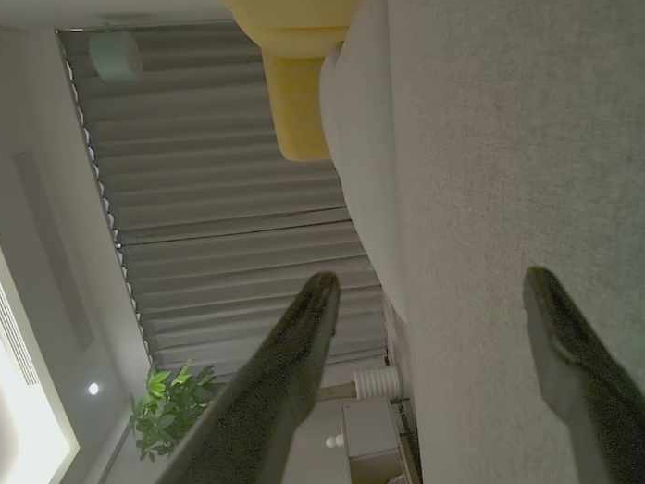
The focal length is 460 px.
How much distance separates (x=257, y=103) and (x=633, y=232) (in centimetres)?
375.9

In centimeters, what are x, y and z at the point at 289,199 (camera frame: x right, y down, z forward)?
(-25.7, -34.5, 388.0)

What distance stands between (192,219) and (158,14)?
1.495 metres

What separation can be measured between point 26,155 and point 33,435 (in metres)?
1.816

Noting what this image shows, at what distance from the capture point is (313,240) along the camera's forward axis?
3.981 metres

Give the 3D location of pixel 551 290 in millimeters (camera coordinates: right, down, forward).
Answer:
(47, 10, 87)

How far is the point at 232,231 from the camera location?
3959 mm

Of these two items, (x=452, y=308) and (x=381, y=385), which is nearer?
(x=452, y=308)

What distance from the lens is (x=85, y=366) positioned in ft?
12.694

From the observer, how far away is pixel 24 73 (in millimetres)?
3569

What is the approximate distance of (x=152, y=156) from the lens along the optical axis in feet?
12.436

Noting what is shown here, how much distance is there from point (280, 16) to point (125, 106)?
2.749 m

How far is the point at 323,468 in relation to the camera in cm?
322.5

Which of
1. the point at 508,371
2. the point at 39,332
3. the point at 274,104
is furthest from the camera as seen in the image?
the point at 39,332

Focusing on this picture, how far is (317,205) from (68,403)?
7.443 feet

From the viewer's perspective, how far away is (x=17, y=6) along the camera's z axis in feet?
8.582

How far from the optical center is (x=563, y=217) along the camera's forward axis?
0.128 meters

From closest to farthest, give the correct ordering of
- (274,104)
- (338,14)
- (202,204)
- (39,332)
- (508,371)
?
(508,371)
(338,14)
(274,104)
(39,332)
(202,204)

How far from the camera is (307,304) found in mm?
97

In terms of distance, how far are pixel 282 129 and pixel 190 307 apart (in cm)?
192.9

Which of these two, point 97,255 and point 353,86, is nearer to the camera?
point 353,86

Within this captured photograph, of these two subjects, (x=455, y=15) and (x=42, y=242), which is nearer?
(x=455, y=15)

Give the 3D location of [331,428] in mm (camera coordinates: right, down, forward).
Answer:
(73, 1441, 3577)
